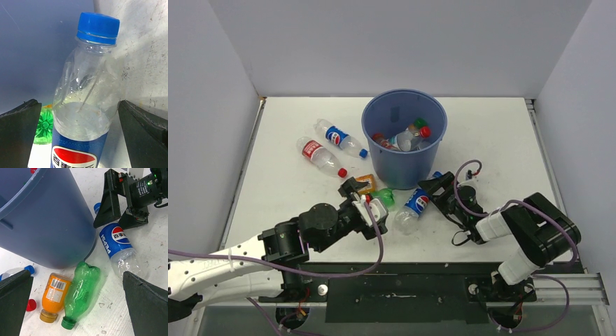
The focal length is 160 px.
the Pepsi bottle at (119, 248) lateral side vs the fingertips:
right
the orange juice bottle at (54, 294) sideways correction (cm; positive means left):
6.1
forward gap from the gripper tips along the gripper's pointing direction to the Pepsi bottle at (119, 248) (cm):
15.4
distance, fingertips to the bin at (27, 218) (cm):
13.6
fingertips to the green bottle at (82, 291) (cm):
21.7
